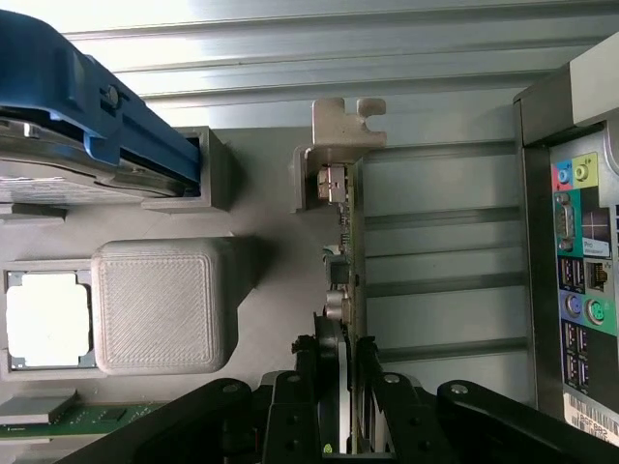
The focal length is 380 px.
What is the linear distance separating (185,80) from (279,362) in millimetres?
174

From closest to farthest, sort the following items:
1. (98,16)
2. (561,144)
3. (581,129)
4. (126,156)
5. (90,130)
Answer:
(90,130), (126,156), (581,129), (561,144), (98,16)

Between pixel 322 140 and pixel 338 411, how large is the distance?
0.093 meters

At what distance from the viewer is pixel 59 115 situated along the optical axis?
7.3 cm

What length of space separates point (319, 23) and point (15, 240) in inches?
8.46

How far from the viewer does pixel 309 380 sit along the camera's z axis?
109 millimetres

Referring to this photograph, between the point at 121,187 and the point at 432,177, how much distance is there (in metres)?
0.167

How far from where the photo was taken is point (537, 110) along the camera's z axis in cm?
19.4

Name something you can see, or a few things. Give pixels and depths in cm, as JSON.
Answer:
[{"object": "blue carrier", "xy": [96, 106], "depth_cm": 8.5}, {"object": "grey textured square block", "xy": [155, 304], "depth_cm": 7.8}]

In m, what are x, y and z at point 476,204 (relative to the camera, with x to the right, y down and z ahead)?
(0.100, -0.019, 0.225)

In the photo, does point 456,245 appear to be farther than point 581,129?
Yes

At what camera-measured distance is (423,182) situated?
22.5 centimetres

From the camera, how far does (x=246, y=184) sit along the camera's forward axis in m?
0.218

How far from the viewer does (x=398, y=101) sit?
0.733 ft

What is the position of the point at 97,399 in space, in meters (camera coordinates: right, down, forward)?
(-0.122, 0.094, 0.218)

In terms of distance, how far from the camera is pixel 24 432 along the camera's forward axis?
191 millimetres

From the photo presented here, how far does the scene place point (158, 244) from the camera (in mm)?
80

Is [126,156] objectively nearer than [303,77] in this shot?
Yes
